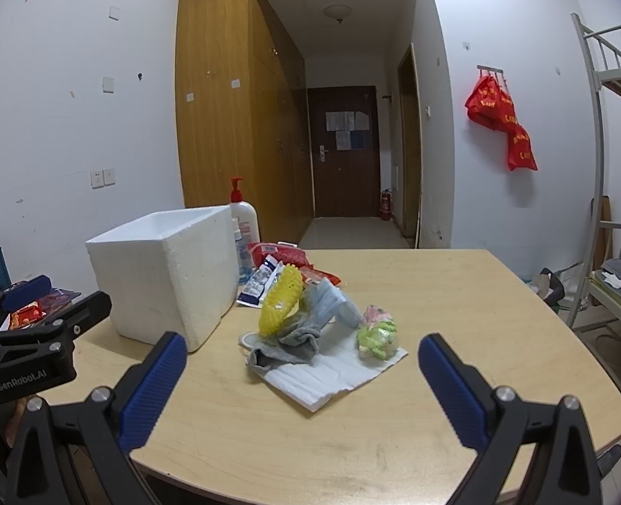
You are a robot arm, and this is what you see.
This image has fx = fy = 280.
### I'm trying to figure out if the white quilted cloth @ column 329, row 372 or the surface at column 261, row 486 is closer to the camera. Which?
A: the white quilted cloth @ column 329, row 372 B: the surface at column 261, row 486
B

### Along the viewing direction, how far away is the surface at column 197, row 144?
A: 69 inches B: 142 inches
A

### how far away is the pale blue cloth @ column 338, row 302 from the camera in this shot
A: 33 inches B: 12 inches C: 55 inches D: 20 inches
B

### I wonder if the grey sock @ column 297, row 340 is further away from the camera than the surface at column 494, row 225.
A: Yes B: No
B

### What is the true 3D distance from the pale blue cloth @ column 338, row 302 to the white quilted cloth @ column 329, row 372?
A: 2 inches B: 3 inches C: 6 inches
B

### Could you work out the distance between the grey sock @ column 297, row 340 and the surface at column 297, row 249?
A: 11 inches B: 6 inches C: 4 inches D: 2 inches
A

